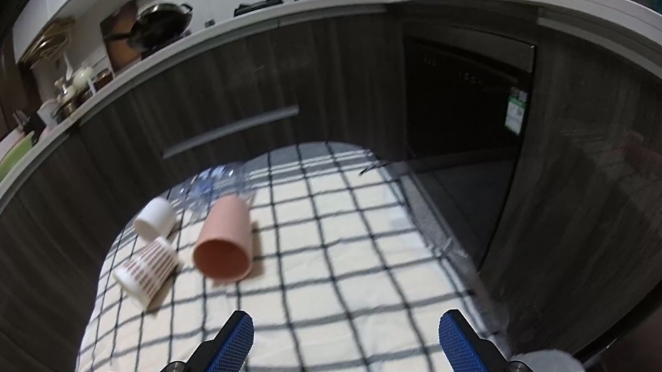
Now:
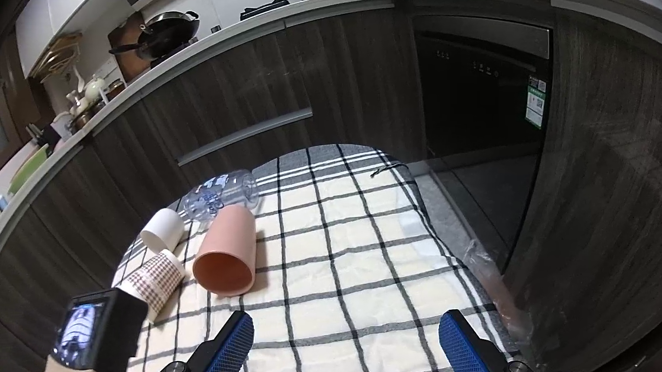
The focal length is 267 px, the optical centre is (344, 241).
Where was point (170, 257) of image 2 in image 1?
[164, 244]
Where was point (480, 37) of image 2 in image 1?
[468, 47]
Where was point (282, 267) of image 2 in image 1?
[277, 255]
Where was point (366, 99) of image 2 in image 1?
[352, 100]
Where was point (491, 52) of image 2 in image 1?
[478, 62]
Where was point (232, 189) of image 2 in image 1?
[226, 181]
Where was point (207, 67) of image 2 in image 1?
[199, 60]
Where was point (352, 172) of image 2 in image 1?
[341, 169]
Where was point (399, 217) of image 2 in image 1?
[387, 212]
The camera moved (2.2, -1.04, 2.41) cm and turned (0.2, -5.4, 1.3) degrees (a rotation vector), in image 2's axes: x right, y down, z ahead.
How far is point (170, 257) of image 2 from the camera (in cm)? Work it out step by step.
In image 1: (164, 244)
Lens distortion: too large to triangulate
Depth ≈ 31.8 cm
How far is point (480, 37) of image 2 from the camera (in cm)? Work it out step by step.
In image 1: (468, 47)
Lens distortion: too large to triangulate
Depth ≈ 36.5 cm
